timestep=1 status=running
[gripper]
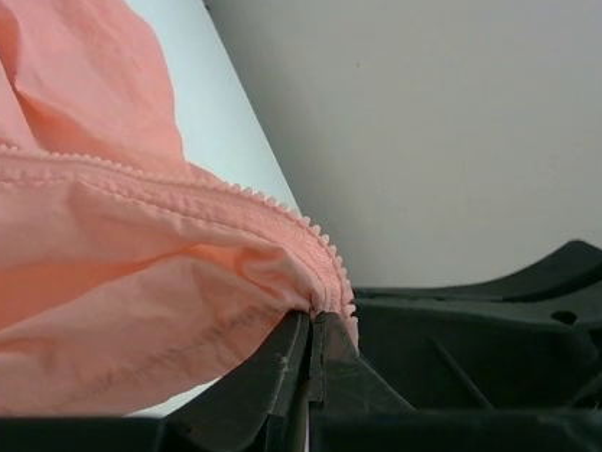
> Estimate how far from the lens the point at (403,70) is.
79.5 cm
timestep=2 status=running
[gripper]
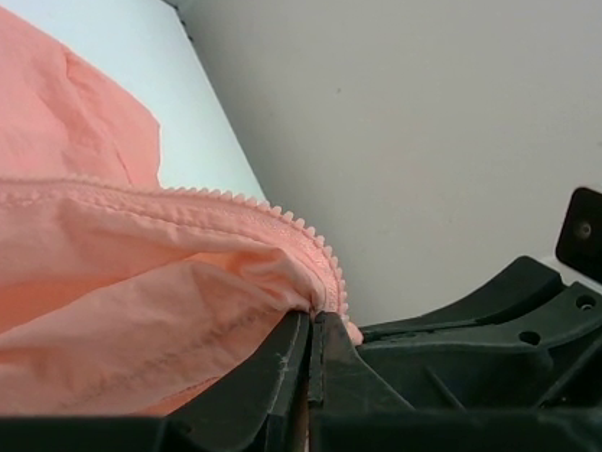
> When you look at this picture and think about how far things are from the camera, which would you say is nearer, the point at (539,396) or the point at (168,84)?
the point at (539,396)
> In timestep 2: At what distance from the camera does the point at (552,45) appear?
71.2 cm
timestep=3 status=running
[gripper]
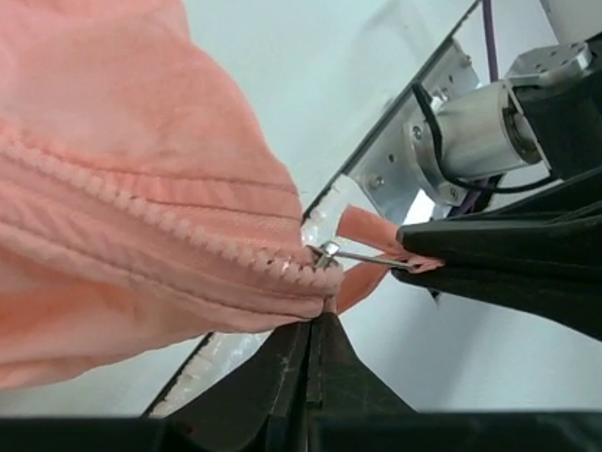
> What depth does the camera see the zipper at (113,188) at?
13.3 cm
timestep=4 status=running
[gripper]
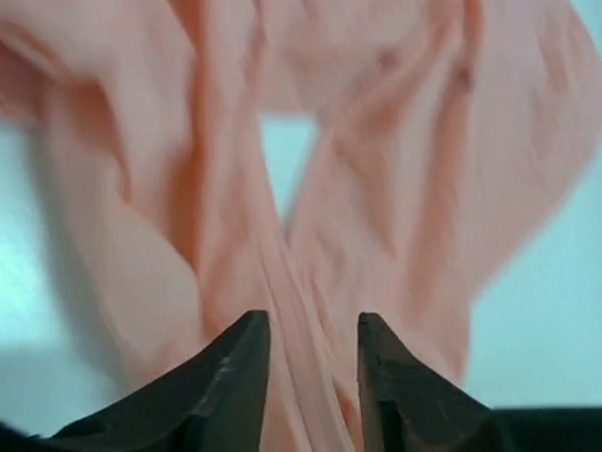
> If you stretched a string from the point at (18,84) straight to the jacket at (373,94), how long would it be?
17.6 cm
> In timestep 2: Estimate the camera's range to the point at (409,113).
79.4 cm
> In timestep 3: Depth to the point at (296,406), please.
8.6 cm
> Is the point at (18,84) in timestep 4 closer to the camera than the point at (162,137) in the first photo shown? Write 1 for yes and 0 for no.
1
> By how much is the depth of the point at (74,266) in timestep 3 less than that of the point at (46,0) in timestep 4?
9.1 cm
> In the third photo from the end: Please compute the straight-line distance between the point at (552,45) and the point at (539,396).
62.2 cm
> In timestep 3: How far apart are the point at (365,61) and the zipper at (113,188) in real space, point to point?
32.9 cm
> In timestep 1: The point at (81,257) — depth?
16.2 cm
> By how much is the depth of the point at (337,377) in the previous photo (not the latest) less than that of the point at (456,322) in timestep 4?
25.0 cm
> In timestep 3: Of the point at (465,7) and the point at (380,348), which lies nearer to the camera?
the point at (380,348)
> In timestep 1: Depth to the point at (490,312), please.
18.6 cm
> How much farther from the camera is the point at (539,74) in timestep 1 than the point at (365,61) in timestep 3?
28.9 cm
